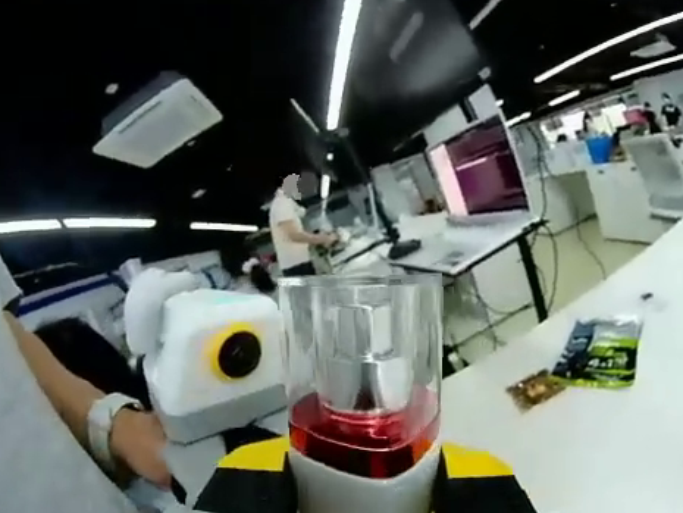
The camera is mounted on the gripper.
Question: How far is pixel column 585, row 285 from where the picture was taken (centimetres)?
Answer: 167.4cm.

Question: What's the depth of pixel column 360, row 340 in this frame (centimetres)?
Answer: 7.4cm.

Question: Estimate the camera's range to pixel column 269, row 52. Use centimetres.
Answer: 220.0cm.

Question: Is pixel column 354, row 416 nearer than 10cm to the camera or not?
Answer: Yes.

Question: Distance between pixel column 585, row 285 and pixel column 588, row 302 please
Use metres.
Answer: 1.800m.

